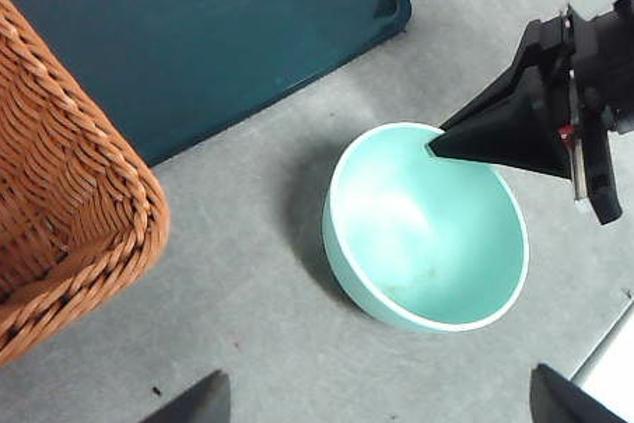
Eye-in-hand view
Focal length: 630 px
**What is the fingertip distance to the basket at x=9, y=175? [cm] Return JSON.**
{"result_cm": 25.4}

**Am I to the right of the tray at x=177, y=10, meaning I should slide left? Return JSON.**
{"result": true}

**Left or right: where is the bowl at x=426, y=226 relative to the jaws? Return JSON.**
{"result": "right"}

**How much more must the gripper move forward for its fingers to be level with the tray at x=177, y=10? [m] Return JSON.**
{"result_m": 0.300}

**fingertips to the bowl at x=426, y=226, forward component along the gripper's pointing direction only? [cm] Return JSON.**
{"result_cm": 26.4}

